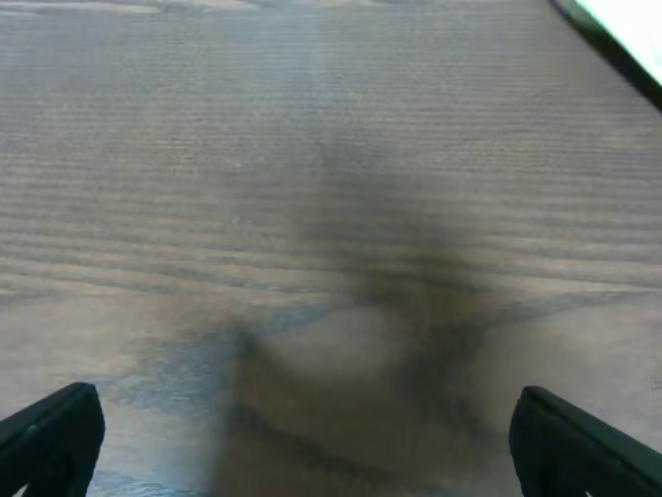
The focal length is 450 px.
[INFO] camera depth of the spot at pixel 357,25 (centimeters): 25.8
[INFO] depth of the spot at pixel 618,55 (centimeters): 24.8
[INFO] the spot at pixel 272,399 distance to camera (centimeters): 17.0
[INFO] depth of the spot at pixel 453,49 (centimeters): 25.0
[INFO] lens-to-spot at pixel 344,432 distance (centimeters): 16.5
